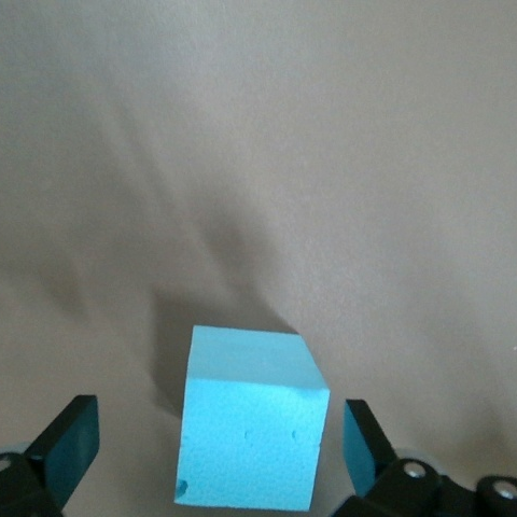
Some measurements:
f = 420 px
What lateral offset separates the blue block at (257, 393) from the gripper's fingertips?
14mm to the right
